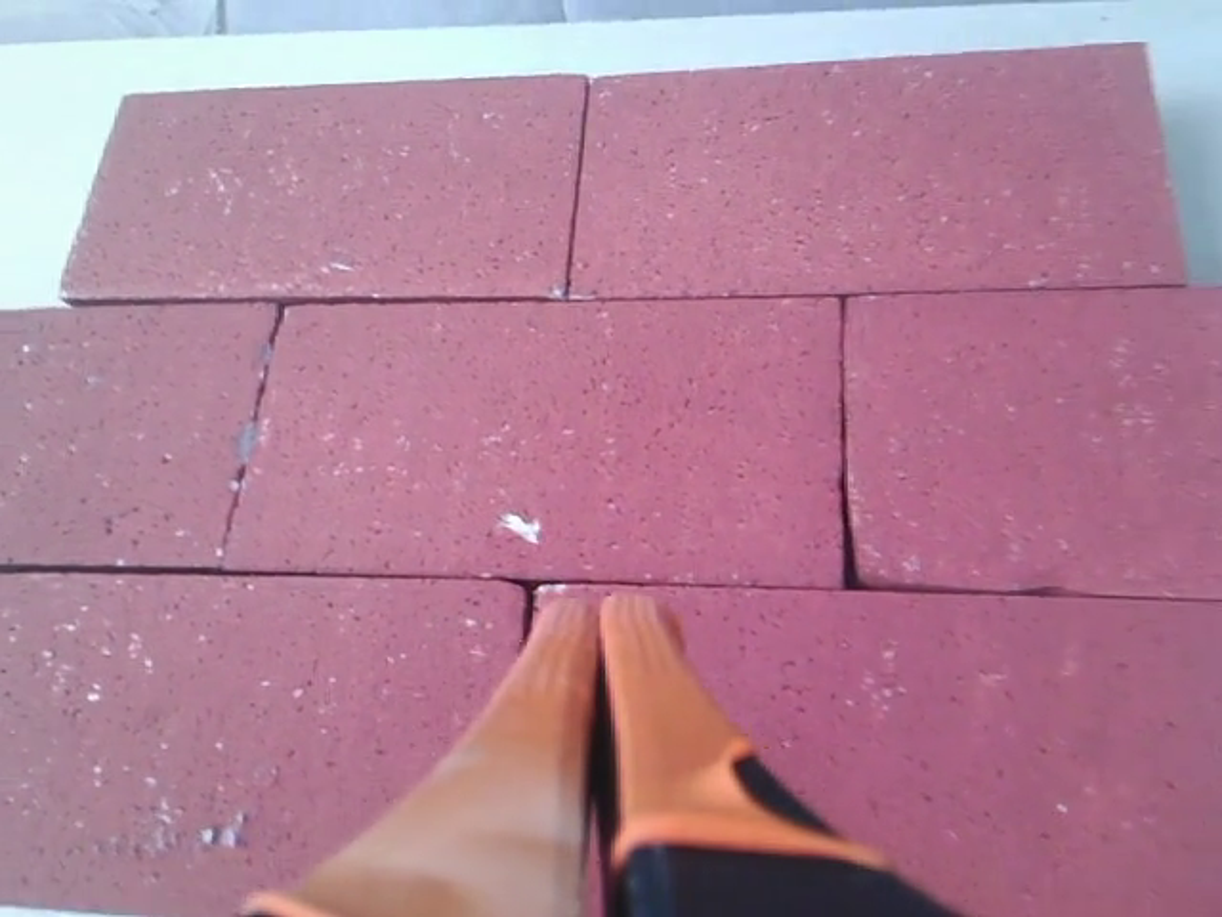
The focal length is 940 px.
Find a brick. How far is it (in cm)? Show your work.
Position in the image: (1007, 170)
Edge pixels: (582, 179), (1164, 165)
Span in the image = sqrt((1164 - 582)**2 + (179 - 165)**2) = 582 px
Physical span ~ 23.2 cm
Distance = focal length * physical span / span in the image = 940 * 23.2 / 582 = 37.5 cm
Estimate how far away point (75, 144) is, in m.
0.527
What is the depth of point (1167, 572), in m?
0.317
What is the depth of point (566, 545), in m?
0.352
